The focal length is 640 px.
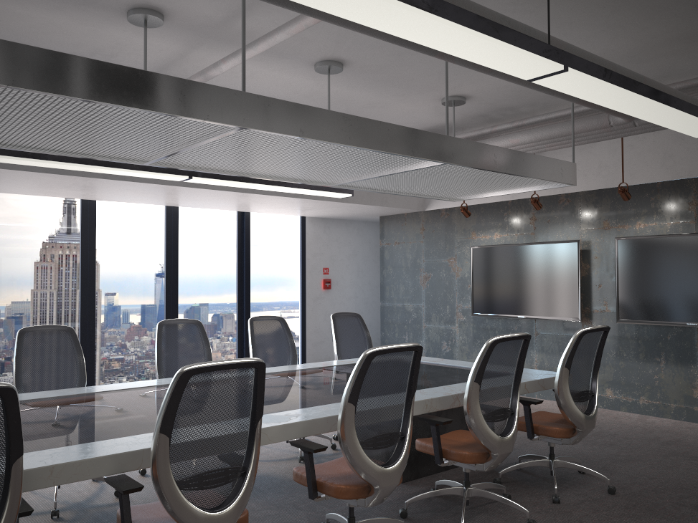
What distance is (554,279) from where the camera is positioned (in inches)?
303

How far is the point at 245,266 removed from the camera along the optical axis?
9.68 metres

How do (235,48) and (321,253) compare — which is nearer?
(235,48)

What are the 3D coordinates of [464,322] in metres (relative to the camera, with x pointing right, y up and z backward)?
(1.62, -0.85, -8.91)

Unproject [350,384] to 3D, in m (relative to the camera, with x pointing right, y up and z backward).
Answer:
(0.01, -0.59, -3.06)

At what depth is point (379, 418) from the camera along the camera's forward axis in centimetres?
327

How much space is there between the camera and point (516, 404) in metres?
3.93

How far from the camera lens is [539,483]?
4621 millimetres

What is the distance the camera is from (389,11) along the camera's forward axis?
91.2 inches

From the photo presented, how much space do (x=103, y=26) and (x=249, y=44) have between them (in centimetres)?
109

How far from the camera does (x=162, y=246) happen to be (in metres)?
8.93

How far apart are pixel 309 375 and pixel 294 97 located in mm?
2961

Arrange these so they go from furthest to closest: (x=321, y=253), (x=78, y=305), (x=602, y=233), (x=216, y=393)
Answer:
(x=321, y=253)
(x=78, y=305)
(x=602, y=233)
(x=216, y=393)

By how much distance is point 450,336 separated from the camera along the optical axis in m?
9.10

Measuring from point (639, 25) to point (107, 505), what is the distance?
5.05 m

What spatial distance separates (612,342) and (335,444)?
3604 mm

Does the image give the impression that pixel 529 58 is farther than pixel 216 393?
Yes

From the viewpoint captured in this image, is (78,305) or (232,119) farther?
(78,305)

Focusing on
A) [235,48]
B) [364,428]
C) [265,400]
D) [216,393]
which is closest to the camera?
[216,393]

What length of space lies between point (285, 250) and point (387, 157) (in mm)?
6029

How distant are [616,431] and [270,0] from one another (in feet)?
17.2

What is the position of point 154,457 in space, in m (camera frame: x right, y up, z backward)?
(-0.76, -0.76, -2.47)

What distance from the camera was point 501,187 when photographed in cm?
570
